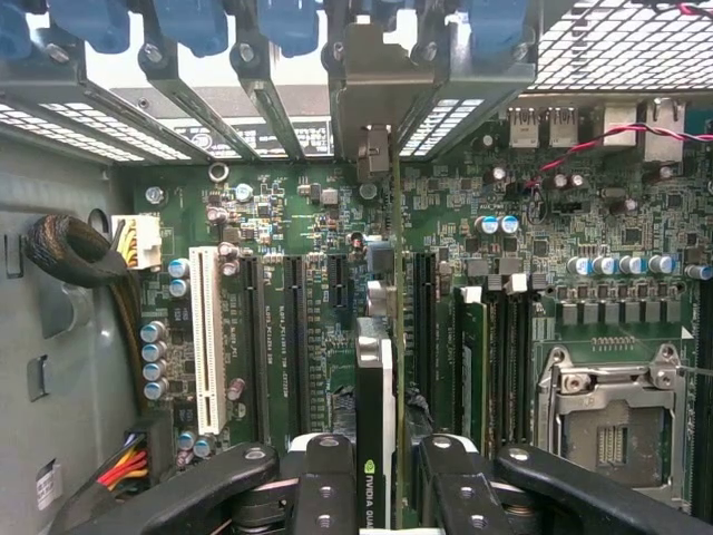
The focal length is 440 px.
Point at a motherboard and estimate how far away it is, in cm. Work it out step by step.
Position in the image: (550, 294)
Edges: (142, 278), (699, 323)
Span in pixels = sqrt((699 - 142)^2 + (323 - 278)^2) = 559 px
Physical span: about 27.5 cm
Depth = focal length * physical span / span in pixels = 440 * 27.5 / 559 = 21.6 cm
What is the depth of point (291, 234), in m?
0.208
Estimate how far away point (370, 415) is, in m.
0.127
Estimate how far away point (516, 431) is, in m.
0.216
